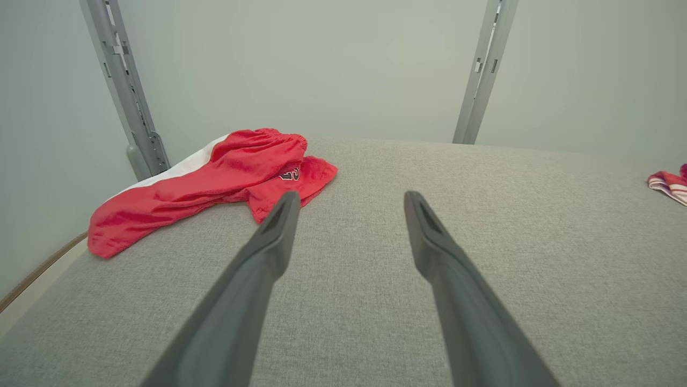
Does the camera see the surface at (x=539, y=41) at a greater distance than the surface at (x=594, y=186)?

yes

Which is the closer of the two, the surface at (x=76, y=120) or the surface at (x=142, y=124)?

The surface at (x=76, y=120).

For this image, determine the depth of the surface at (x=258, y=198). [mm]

It's roughly 297 millimetres from the lens.

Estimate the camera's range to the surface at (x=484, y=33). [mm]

Roughly 676 millimetres.

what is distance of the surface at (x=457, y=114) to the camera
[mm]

Close to 791 millimetres.

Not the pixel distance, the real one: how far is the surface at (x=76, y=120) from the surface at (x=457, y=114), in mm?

About 970 millimetres.

